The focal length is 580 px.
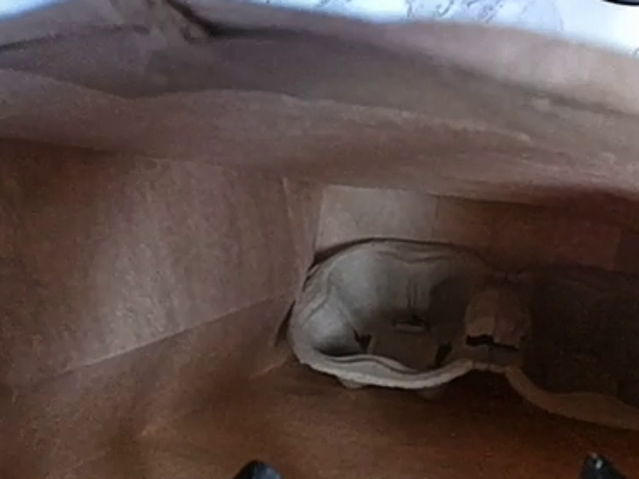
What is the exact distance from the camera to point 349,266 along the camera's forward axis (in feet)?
1.20

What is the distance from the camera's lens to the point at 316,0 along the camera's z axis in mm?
438

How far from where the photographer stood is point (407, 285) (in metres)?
0.36

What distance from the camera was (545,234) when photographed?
339 millimetres

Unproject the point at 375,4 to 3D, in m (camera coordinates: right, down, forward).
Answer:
(0.040, -0.181, 0.421)

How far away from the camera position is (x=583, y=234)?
33.1 cm

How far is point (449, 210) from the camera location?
0.36 metres

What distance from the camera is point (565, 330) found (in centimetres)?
32.0

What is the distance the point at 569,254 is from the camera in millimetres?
332

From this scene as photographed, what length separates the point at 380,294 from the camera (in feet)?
1.19
